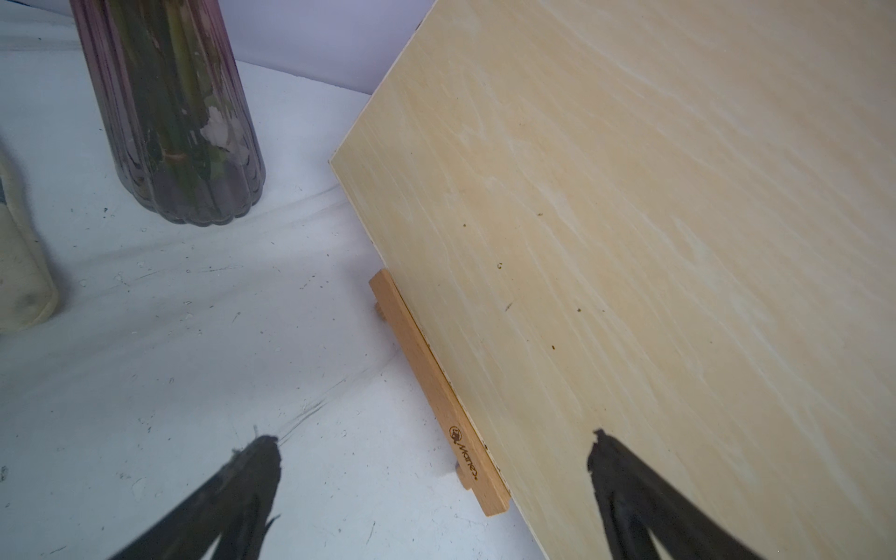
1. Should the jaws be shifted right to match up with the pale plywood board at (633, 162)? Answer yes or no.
yes
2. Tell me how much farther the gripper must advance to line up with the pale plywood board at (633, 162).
about 0.103 m
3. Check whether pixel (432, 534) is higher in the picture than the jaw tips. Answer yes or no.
no
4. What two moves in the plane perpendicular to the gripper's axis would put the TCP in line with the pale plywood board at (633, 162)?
right 0.096 m, then up 0.064 m
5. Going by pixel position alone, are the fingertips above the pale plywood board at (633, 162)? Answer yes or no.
no
